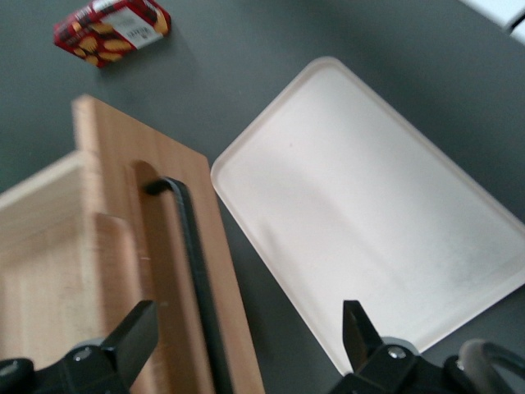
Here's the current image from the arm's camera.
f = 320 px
Operator: Does the ray from the fingers go within 2 cm of the handle?
Robot: nope
Operator: quick check: the cream tray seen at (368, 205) left or right of the tool tip
Robot: right
Operator: how far is the handle in front of gripper along the direction its pointing
Robot: 8.0 cm
